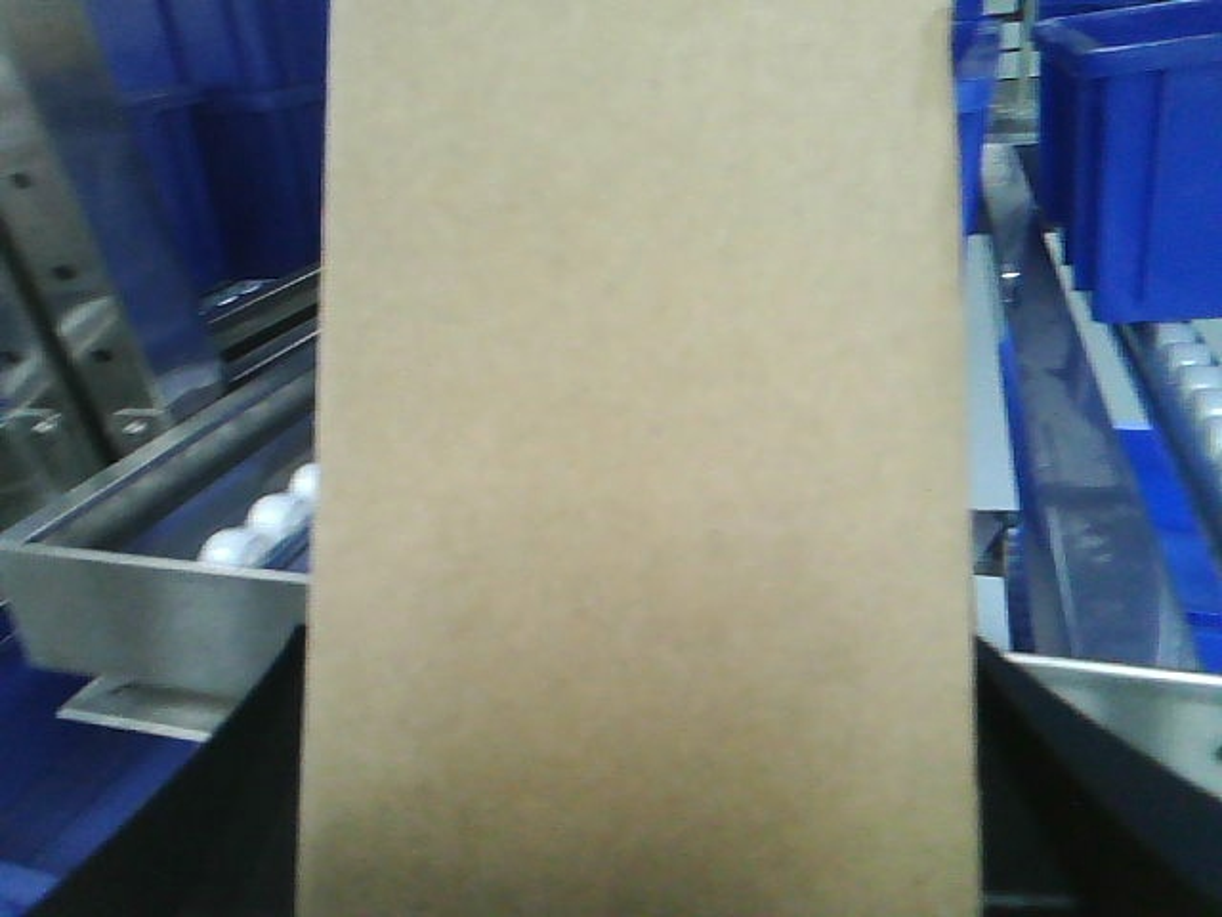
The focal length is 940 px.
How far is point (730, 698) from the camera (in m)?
0.082
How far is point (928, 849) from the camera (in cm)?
8.0
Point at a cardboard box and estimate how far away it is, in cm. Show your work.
Position in the image: (638, 459)
Endpoints: (319, 458), (965, 458)
Size in pixels = 965 − 319 = 646 px
Real size ≈ 5.7 cm
Depth = focal length × real size / size in pixels = 940 × 5.7 / 646 = 8.3 cm
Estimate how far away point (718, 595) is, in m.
0.082
